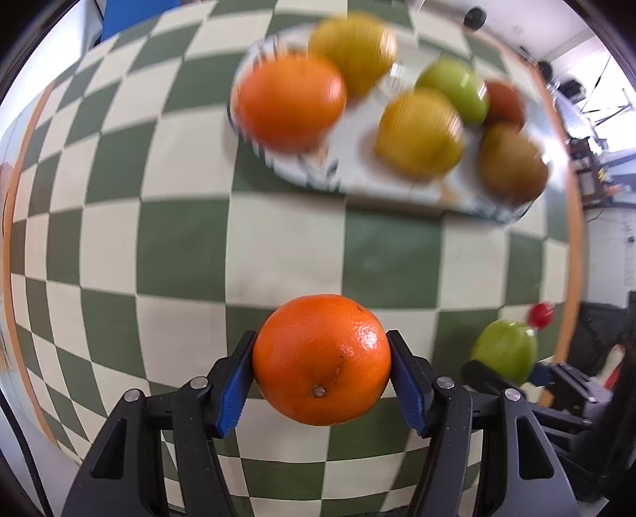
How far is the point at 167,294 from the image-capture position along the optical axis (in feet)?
0.521

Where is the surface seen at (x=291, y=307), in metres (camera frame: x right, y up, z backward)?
(-0.011, -0.015, -0.094)

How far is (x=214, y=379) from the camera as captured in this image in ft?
0.246

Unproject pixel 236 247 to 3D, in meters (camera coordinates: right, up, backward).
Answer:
(-0.058, 0.016, -0.163)

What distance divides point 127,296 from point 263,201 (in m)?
0.139

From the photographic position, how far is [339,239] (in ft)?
0.556

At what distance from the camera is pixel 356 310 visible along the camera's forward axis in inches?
3.69

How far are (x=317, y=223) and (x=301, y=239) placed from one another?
0.016 metres

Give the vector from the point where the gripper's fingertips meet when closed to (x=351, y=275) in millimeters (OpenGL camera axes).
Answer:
(22, 31, -41)

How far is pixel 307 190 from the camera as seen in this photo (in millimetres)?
165

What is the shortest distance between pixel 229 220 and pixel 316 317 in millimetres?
110

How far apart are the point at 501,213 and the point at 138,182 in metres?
0.300

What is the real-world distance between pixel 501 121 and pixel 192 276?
284 millimetres

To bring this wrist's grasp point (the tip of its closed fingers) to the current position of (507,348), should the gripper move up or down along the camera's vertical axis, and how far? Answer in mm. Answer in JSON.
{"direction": "down", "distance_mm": 21}

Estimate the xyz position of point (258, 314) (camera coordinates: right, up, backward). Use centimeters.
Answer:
(-4.4, -3.1, -16.7)

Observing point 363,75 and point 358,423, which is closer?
point 363,75

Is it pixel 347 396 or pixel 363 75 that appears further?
pixel 363 75

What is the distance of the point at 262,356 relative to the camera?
88 mm

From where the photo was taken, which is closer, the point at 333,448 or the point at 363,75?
the point at 363,75

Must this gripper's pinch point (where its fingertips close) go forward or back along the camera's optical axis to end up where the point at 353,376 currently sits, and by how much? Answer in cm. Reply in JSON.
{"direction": "back", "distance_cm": 4.9}

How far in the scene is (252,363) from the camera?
0.095m

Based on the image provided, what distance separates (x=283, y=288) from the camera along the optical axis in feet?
0.550

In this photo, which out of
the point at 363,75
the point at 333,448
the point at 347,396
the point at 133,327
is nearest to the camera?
the point at 347,396

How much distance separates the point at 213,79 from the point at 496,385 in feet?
1.063

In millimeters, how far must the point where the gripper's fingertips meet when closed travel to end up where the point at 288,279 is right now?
51

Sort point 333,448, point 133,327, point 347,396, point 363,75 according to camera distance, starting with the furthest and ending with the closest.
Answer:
point 333,448 → point 133,327 → point 363,75 → point 347,396

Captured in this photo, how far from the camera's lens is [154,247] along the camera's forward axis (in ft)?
0.511
